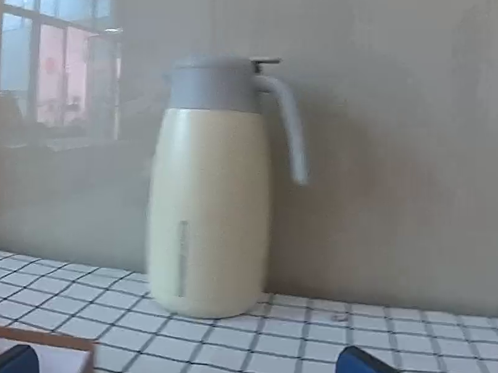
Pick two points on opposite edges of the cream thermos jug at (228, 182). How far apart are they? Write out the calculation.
Real span ≈ 27.1 cm
Edge pixels: (218, 317), (238, 57)
Span in pixels = sqrt((238 - 218)^2 + (317 - 57)^2) = 261 px
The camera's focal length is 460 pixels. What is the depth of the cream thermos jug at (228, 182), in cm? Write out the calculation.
Depth = focal length * real span / span in pixels = 460 * 27.1 / 261 = 47.8 cm
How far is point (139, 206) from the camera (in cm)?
61.9
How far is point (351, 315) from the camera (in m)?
0.505
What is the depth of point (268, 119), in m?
0.505
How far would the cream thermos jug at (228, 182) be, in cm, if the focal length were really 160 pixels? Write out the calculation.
Depth = focal length * real span / span in pixels = 160 * 27.1 / 261 = 16.6 cm
